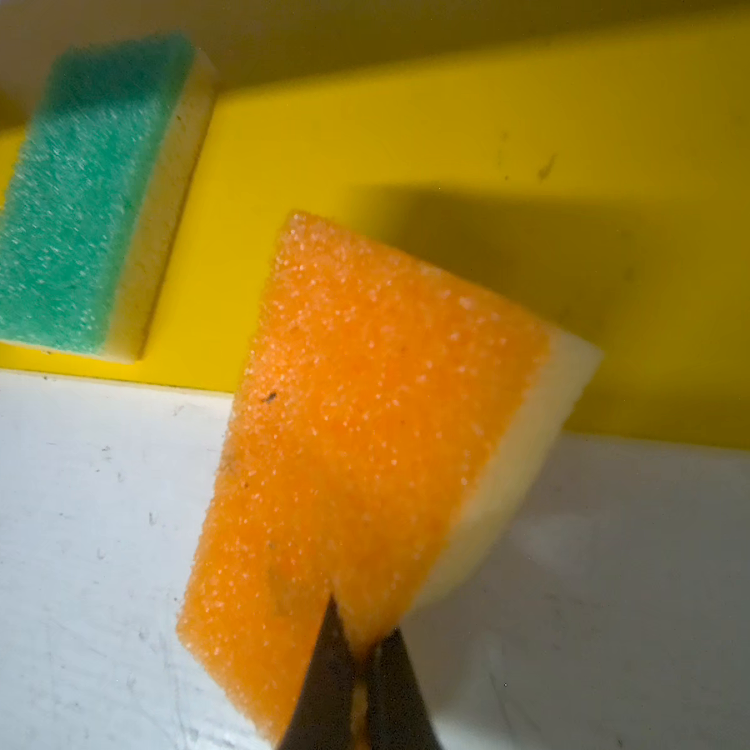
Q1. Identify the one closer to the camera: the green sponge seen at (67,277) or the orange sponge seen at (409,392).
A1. the orange sponge

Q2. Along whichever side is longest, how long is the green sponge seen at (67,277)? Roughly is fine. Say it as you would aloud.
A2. eleven centimetres

